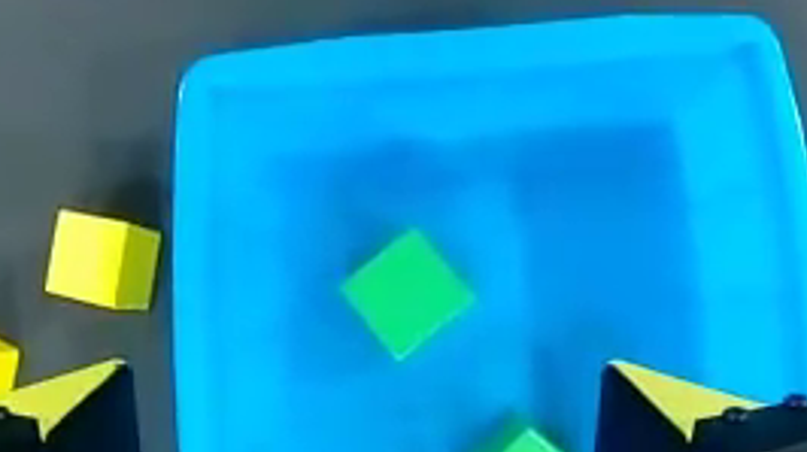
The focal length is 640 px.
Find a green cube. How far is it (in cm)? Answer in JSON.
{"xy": [408, 289], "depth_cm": 18.3}
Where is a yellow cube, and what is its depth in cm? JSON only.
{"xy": [104, 259], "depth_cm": 20.1}
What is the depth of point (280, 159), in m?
0.22
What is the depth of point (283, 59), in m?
0.16
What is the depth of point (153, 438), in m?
0.21
